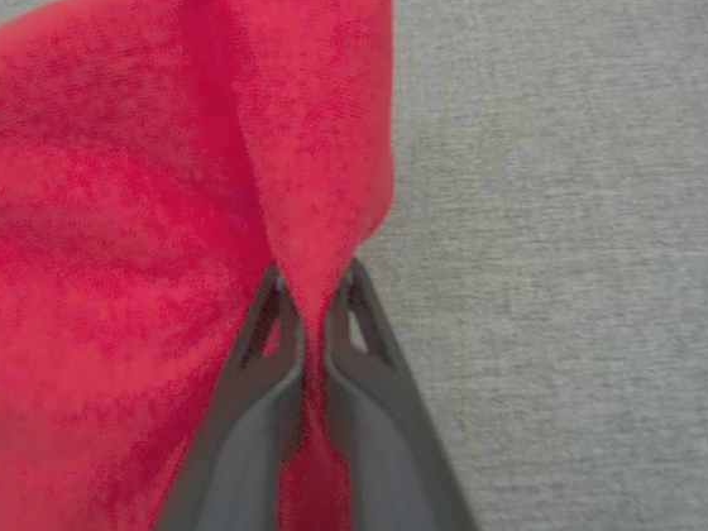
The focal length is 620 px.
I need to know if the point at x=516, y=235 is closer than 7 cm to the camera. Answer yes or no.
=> No
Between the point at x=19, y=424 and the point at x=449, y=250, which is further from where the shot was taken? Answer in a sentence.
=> Of the point at x=449, y=250 and the point at x=19, y=424, the one farther from the camera is the point at x=449, y=250.
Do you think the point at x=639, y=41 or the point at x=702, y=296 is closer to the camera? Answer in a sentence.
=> For the point at x=639, y=41 versus the point at x=702, y=296, closer to the camera is the point at x=702, y=296.
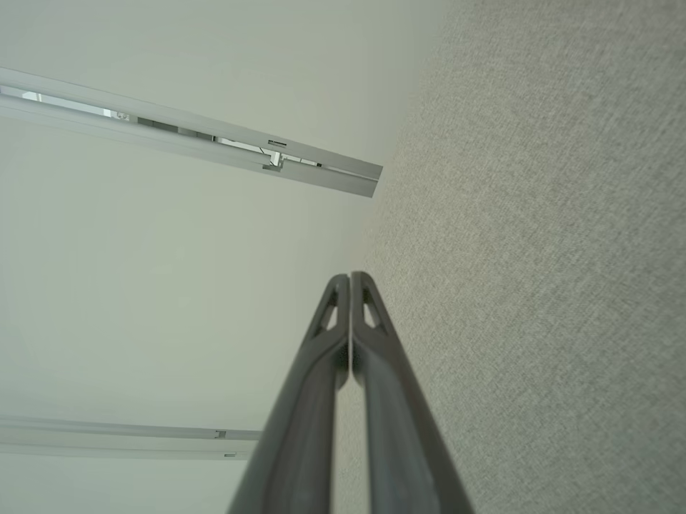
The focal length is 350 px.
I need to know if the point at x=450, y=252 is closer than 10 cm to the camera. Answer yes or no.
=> No
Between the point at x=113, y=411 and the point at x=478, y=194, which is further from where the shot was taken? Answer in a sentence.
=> Of the point at x=478, y=194 and the point at x=113, y=411, the one farther from the camera is the point at x=113, y=411.
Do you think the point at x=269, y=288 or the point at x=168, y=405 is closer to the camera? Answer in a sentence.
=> For the point at x=269, y=288 versus the point at x=168, y=405, closer to the camera is the point at x=269, y=288.
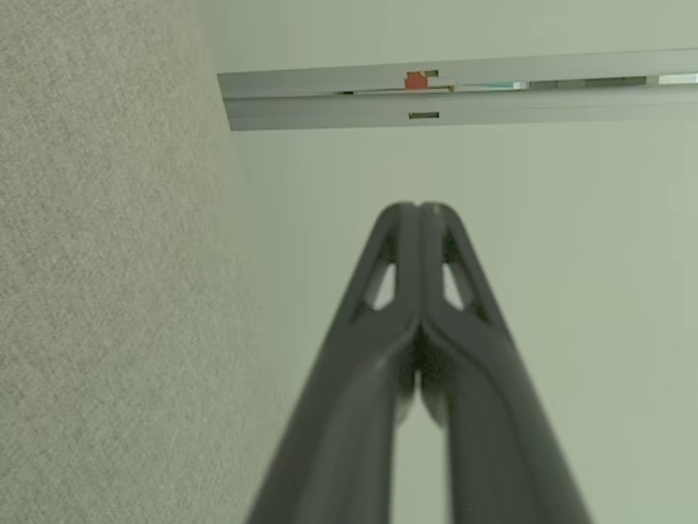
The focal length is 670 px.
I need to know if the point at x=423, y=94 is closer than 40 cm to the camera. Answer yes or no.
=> No
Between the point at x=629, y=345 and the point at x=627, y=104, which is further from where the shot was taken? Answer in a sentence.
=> Of the point at x=627, y=104 and the point at x=629, y=345, the one farther from the camera is the point at x=629, y=345.
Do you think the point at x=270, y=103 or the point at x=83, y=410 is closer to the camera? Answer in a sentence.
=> For the point at x=270, y=103 versus the point at x=83, y=410, closer to the camera is the point at x=83, y=410.
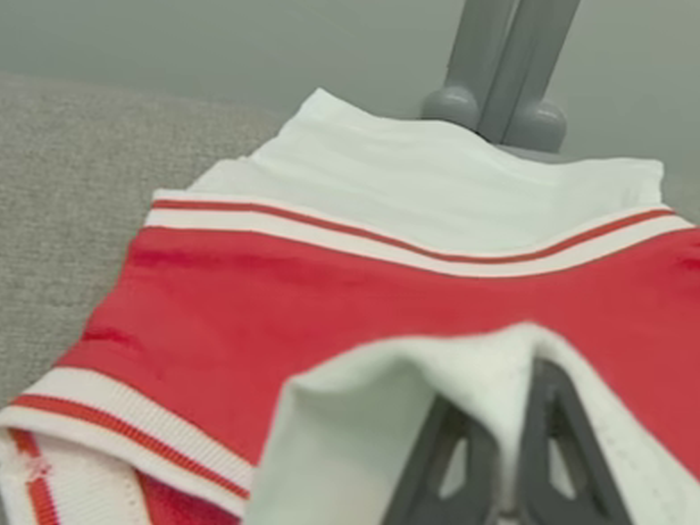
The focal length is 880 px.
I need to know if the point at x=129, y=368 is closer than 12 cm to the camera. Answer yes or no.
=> No
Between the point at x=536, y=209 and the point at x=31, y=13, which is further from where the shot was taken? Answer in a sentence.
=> Of the point at x=31, y=13 and the point at x=536, y=209, the one farther from the camera is the point at x=31, y=13.
